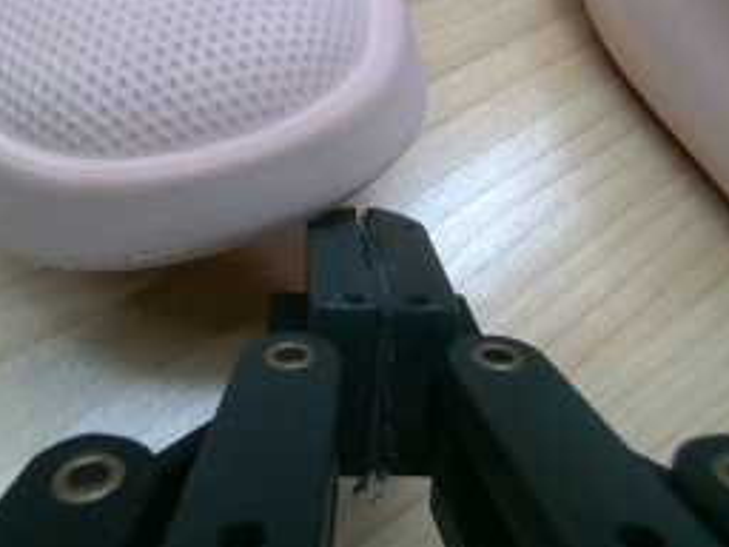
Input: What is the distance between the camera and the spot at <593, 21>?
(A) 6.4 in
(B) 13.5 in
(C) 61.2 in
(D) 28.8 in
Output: A
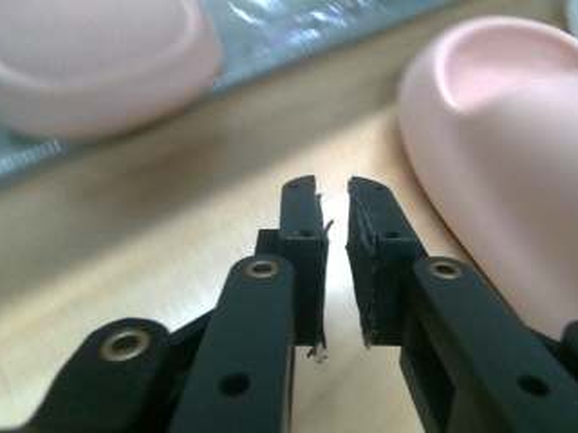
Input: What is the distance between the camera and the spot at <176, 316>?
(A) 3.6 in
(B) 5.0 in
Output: B
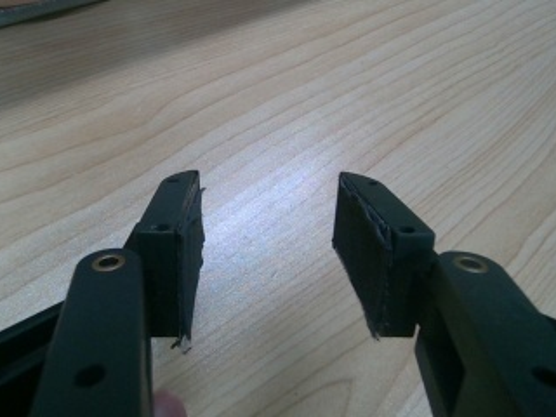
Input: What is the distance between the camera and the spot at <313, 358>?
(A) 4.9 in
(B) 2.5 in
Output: A
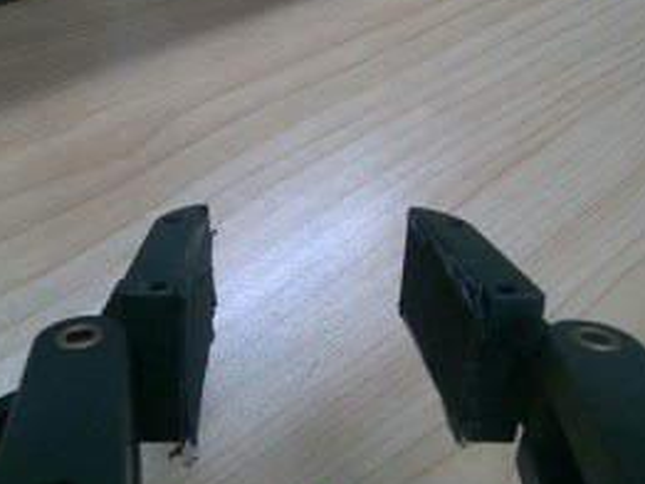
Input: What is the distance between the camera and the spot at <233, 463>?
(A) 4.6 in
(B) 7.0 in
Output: A
